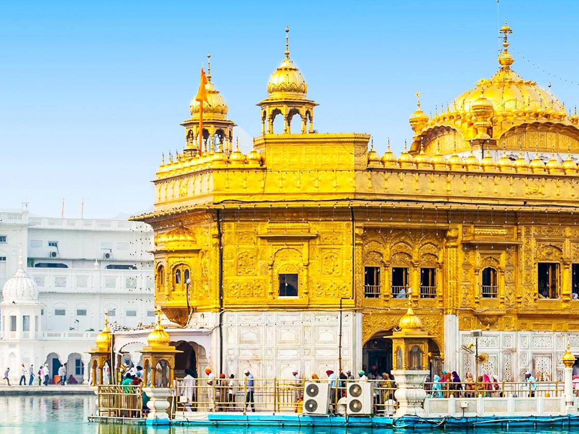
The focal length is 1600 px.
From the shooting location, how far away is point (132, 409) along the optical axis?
150 ft

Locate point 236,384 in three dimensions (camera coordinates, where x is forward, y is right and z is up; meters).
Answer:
(45.28, -1.50, -4.76)

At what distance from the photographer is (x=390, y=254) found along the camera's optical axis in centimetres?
4857

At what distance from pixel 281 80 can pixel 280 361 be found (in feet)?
28.1

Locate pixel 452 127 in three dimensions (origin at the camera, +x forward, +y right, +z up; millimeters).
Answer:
(54257, 5485, 3007)

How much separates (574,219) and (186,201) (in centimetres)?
1231

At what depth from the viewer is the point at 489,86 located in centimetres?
5535

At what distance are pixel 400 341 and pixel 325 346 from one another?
169 inches

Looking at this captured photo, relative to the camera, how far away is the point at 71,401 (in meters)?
67.6

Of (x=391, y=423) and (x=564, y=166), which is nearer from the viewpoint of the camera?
(x=391, y=423)

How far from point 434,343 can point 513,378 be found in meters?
2.73

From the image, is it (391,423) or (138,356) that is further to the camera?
(138,356)

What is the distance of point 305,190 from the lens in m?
47.9

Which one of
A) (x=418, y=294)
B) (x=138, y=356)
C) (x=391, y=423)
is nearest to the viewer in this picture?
(x=391, y=423)

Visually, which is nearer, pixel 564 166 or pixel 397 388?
pixel 397 388

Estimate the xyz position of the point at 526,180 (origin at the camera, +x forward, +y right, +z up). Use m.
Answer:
(50.70, 7.43, 1.14)

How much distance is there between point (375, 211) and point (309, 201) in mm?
2025

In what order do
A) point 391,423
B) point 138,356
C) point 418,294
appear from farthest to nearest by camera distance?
1. point 138,356
2. point 418,294
3. point 391,423

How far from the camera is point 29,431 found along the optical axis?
43.2m

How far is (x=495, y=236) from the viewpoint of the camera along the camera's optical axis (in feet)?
163

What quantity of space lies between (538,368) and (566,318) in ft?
6.07

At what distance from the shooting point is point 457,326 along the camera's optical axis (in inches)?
1948

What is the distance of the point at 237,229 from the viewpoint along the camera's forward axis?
47.6 metres
